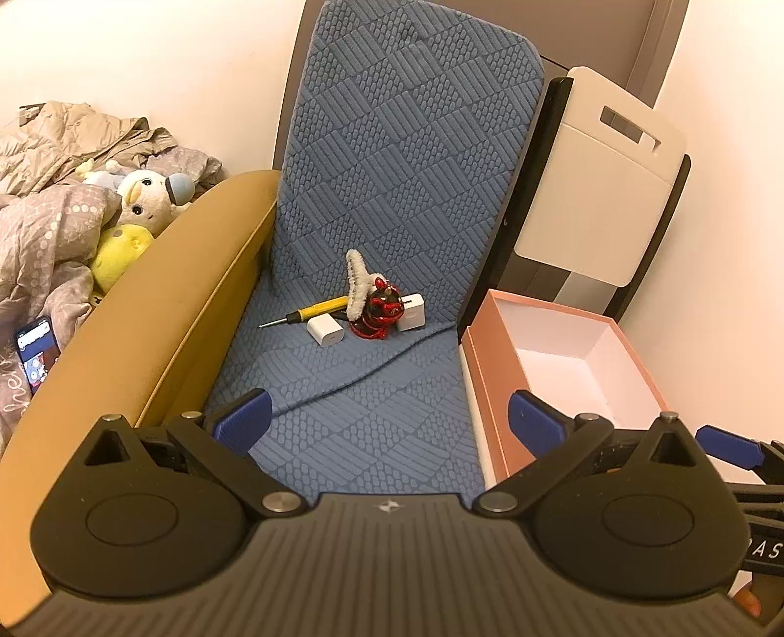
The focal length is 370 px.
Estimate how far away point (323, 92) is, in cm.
51.3
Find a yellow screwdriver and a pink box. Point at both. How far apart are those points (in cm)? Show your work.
Yellow screwdriver: at (336, 304), depth ≈ 62.2 cm
Pink box: at (575, 359), depth ≈ 70.0 cm
Gap across the image ≈ 48.4 cm
Depth gap = 70.0 − 62.2 = 7.8 cm
Total distance = √(gap across the image² + depth gap²) = √(48.4² + 7.8²) = 49.0 cm
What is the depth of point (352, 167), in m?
0.572
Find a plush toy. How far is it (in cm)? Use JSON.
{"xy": [153, 200], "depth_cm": 57.2}
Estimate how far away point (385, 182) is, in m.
0.583
